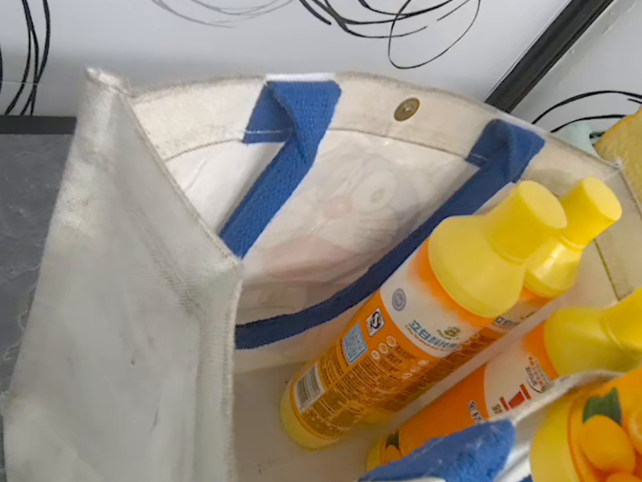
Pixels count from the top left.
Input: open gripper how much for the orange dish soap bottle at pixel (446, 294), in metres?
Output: 0.051
